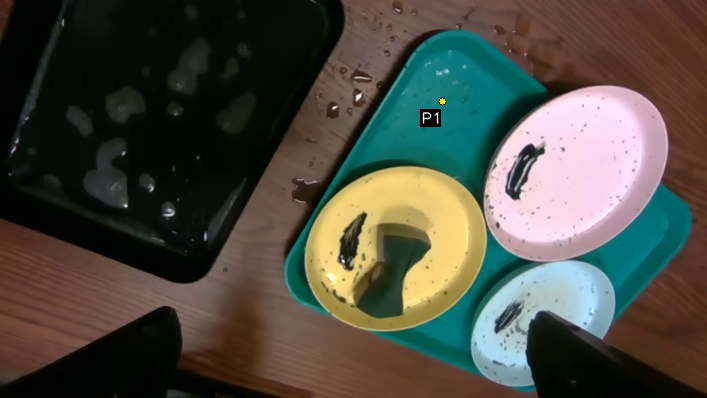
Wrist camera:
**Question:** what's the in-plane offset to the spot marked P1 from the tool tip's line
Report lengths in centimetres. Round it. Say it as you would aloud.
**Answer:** right by eight centimetres; up by one centimetre

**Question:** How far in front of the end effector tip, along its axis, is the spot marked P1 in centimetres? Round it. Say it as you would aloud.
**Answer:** twenty-six centimetres

